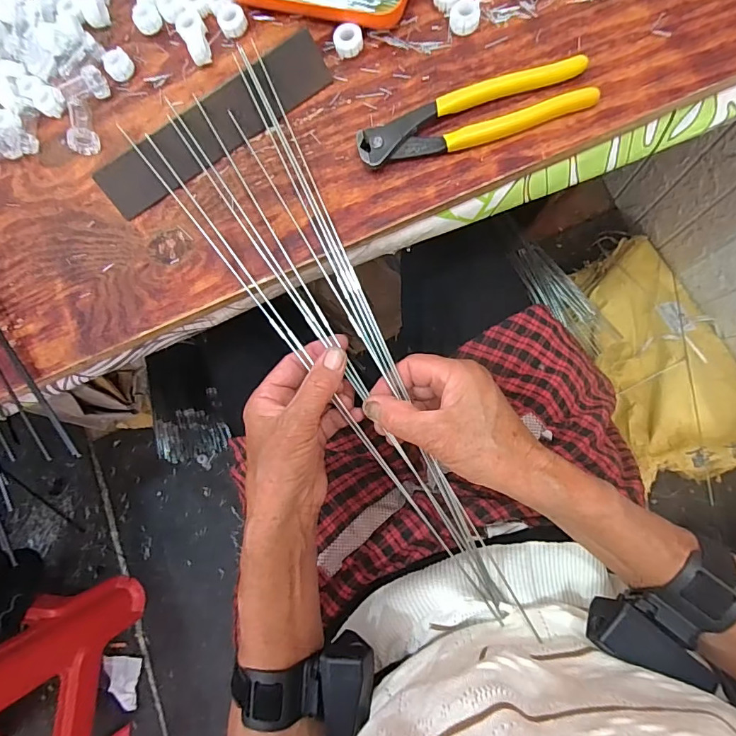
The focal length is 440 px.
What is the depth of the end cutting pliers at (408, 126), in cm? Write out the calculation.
Edge pixels: (360, 157), (596, 87)
Physical size across the view ~ 17.7 cm
Size in pixels = sqrt((596 - 360)**2 + (157 - 87)**2) = 246 px
Depth = focal length * physical size / size in pixels = 440 * 17.7 / 246 = 31.7 cm
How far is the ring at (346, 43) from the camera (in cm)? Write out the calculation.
Edge pixels: (347, 22), (347, 59)
Physical size across the view ~ 2.8 cm
Size in pixels = 59 - 22 = 37 px
Depth = focal length * physical size / size in pixels = 440 * 2.8 / 37 = 33.3 cm
